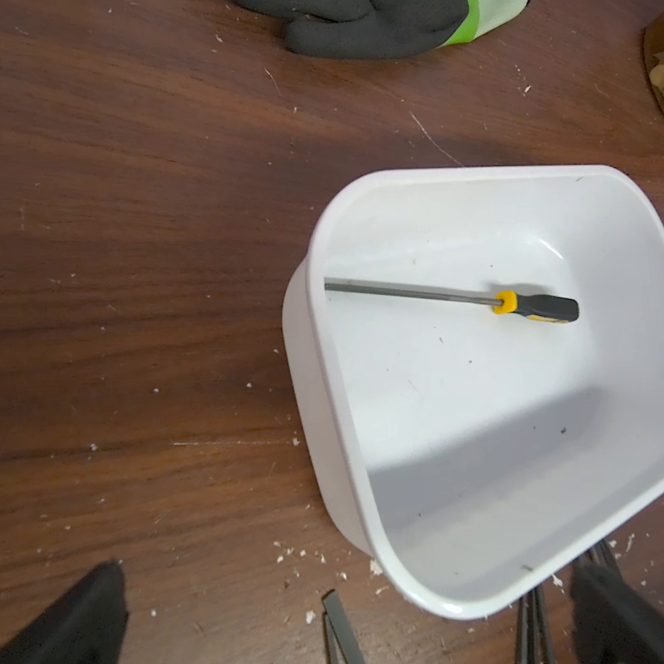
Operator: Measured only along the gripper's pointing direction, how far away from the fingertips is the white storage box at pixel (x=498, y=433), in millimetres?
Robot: about 147 mm
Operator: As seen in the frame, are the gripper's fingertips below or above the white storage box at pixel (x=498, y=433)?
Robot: below
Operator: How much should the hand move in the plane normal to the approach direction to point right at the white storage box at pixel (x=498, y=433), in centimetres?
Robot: right by 9.1 cm / down by 9.1 cm
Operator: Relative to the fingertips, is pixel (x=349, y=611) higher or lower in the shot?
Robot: lower
